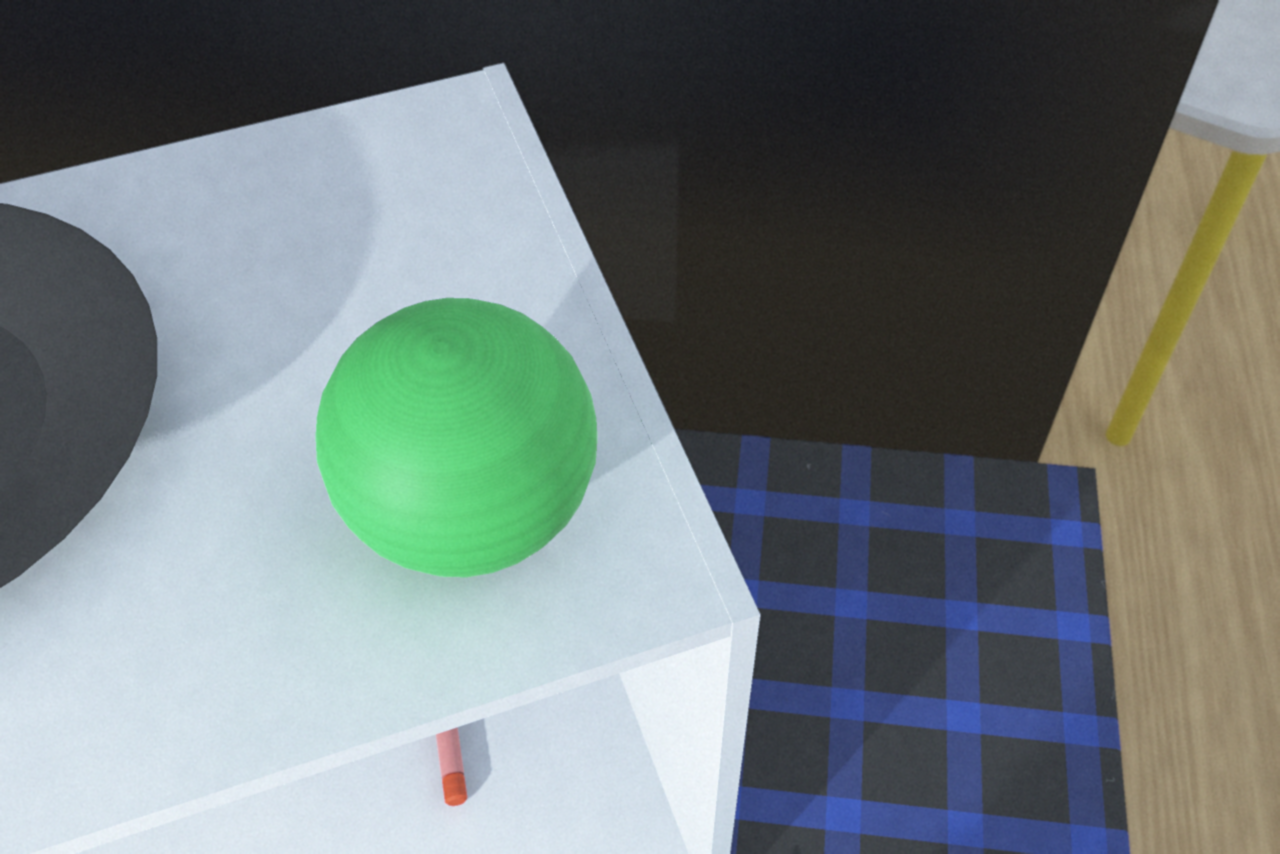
- Now find how far the ball @ <456, 437> is from pixel <75, 145>. Roughly is fine.
- Approx. 49 cm
- What distance separates the ball @ <456, 437> from the camera? Roughly is fine.
- Approx. 29 cm
- i need the depth for pixel <14, 841>
Roughly is fine.
- Approx. 30 cm
- Between pixel <805, 450> and pixel <14, 841>, what's the distance? Roughly is fine.
- Approx. 41 cm
- I need to know which is nearer the camera, pixel <495, 325> or pixel <134, 297>.
- Pixel <495, 325>
- How far does the camera sit from pixel <75, 145>? Roughly is fine.
- Approx. 69 cm
- Depth reading at pixel <331, 600>? Roughly is fine.
- Approx. 34 cm
- Tell me the distance between the camera and pixel <69, 335>. Roughly is fine.
- Approx. 38 cm
